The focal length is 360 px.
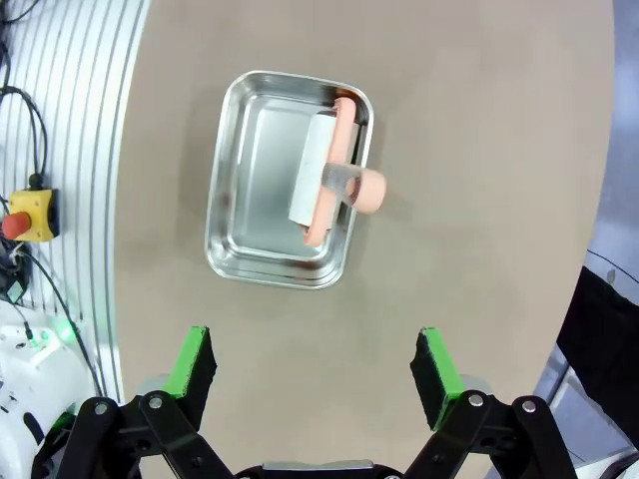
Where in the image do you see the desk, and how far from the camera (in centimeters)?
(479, 120), 35.2 centimeters

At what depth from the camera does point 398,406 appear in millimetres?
442

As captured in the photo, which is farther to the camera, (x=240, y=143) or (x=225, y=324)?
(x=225, y=324)

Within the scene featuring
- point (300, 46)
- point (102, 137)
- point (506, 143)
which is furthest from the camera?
point (102, 137)

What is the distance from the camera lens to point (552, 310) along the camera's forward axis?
1.392ft

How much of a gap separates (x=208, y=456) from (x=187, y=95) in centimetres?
34.2

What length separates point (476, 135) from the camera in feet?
1.169

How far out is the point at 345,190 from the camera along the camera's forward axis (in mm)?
212

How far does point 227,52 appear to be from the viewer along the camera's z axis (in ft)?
1.042

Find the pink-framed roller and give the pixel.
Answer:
[319, 175]

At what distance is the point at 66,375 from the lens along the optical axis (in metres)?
0.494

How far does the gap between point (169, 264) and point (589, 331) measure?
961 mm

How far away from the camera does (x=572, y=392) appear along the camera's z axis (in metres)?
1.489

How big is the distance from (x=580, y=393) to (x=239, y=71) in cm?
213.7

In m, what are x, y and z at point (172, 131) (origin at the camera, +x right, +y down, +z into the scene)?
(-0.151, -0.118, 0.334)

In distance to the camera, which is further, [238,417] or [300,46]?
[238,417]

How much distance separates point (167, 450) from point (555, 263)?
48.1cm

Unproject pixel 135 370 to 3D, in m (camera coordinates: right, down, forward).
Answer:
(-0.236, 0.157, 0.400)

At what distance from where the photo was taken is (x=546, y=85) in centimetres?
34.4
